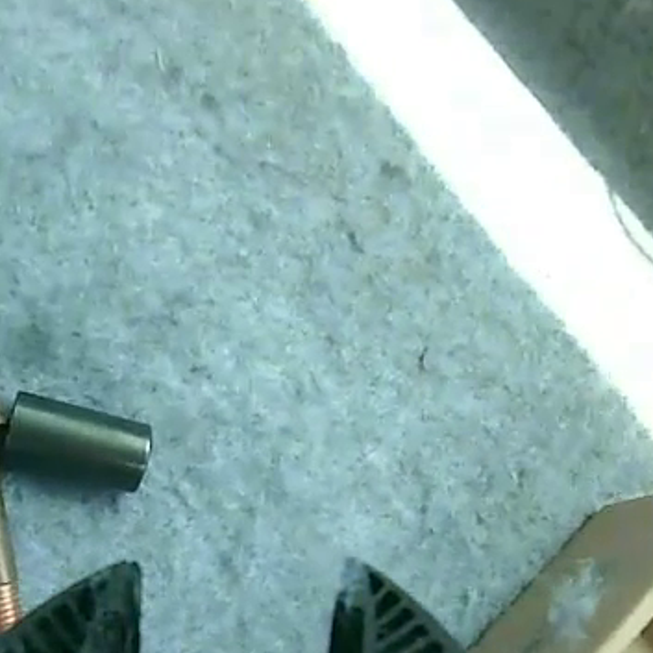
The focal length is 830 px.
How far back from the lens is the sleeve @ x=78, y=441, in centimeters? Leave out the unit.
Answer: 20.0
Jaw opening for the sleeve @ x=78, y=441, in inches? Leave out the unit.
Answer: 0.7
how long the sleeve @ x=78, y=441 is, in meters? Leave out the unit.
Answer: 0.034
